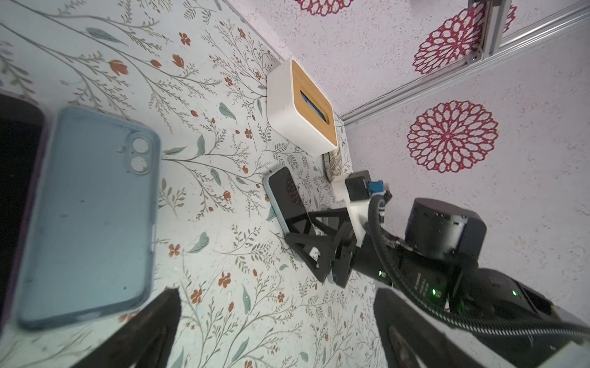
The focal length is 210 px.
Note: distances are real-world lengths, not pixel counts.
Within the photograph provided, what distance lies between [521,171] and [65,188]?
84.3cm

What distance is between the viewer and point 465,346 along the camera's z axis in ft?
1.723

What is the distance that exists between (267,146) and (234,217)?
0.140 meters

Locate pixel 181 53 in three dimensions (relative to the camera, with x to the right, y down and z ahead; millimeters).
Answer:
(-126, -155, 265)

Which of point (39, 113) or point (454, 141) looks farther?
point (454, 141)

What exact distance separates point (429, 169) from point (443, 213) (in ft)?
1.737

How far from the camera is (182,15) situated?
0.924 feet

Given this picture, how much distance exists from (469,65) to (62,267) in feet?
2.962

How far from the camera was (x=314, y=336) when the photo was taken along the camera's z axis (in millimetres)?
332

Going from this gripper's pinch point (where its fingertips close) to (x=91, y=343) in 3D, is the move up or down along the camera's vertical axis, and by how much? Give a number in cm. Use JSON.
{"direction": "down", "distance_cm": 5.6}

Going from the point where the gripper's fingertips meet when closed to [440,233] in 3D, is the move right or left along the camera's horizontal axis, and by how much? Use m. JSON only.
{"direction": "right", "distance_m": 0.163}

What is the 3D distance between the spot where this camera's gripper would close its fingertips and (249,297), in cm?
18.4

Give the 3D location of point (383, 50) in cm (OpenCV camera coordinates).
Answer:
(27.8, -33.4, 55.7)

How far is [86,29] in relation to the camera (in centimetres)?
19.0

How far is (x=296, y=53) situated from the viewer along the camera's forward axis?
0.535 metres

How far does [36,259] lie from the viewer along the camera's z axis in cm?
13.5

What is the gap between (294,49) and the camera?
52.5 centimetres

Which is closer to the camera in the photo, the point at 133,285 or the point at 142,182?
the point at 133,285

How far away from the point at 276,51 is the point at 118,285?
0.483 meters

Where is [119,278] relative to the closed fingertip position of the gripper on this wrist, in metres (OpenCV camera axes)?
(-0.128, 0.022, 0.069)

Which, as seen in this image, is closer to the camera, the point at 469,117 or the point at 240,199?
the point at 240,199

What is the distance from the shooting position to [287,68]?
0.378 meters

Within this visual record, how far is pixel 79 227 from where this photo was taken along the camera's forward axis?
0.154 m

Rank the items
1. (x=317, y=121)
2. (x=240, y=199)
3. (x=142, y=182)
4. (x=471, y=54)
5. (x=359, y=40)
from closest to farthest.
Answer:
1. (x=142, y=182)
2. (x=240, y=199)
3. (x=317, y=121)
4. (x=359, y=40)
5. (x=471, y=54)

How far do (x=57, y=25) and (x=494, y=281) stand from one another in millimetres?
451

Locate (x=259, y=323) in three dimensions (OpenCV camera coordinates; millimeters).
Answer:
(-27, 164, 257)

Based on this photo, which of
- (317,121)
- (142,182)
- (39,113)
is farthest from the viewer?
(317,121)
